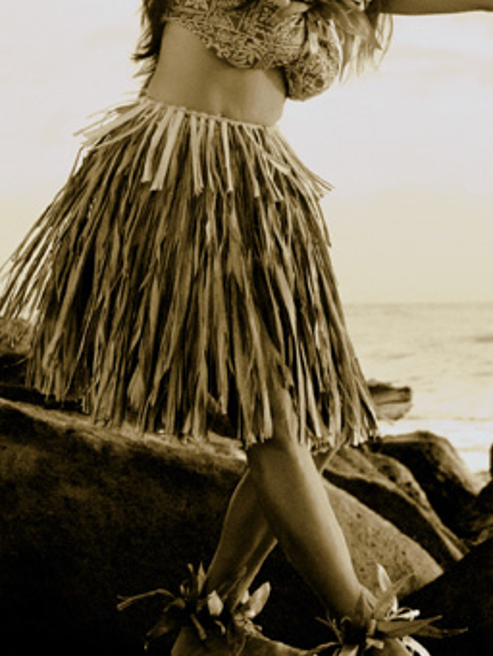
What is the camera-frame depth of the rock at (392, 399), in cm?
865.6
